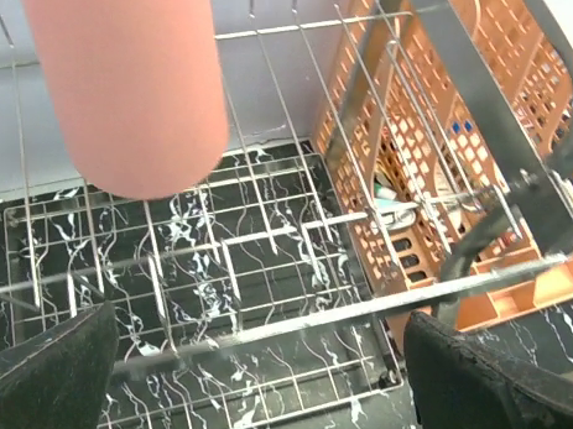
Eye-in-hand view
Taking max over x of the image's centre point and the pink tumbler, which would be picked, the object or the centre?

The centre.

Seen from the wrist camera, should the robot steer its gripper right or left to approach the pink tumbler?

Left.

